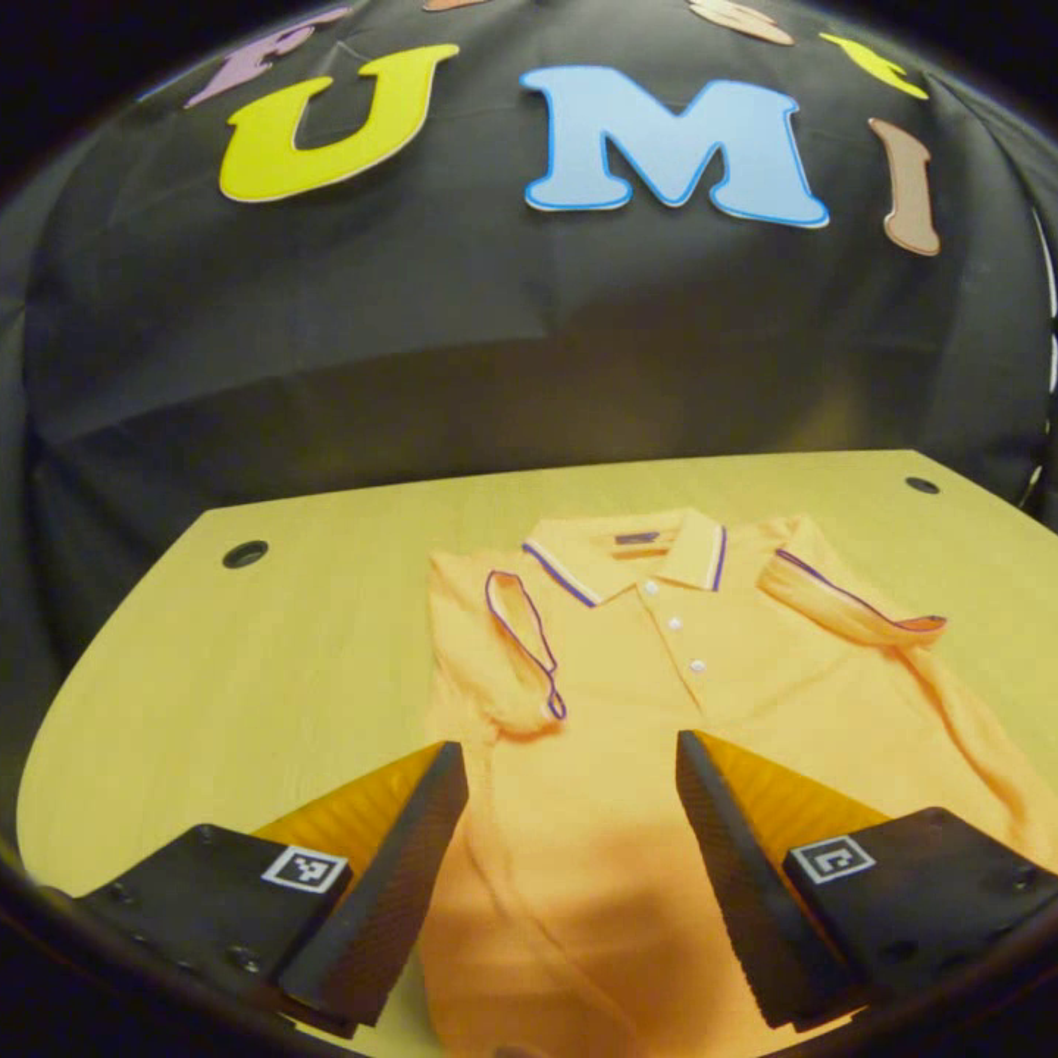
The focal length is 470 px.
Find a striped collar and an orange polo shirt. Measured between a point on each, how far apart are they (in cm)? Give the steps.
Striped collar: at (673, 538), depth ≈ 42.1 cm
Orange polo shirt: at (660, 622), depth ≈ 32.4 cm
Offset in the image plane ≈ 7.5 cm
Depth offset = 42.1 − 32.4 = 9.7 cm
Distance = √(offset in the image plane² + depth offset²) = √(7.5² + 9.7²) = 12.3 cm
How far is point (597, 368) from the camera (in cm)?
53.2
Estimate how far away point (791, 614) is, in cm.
31.7
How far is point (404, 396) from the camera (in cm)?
52.0
